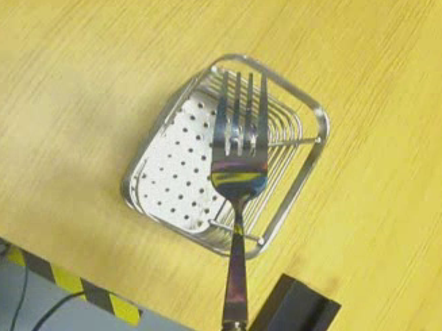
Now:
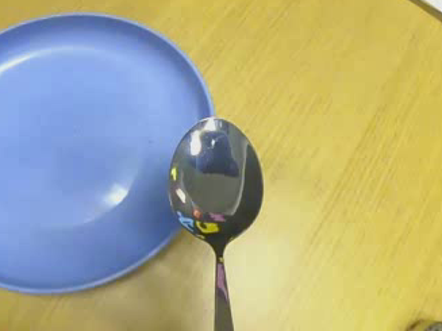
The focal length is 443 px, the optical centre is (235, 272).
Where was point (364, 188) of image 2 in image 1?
out of view
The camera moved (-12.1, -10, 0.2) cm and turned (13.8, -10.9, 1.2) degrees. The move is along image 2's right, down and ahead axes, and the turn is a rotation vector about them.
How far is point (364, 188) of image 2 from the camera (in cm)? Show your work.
In image 1: out of view, so can't triangulate
Depth ≈ 30.7 cm
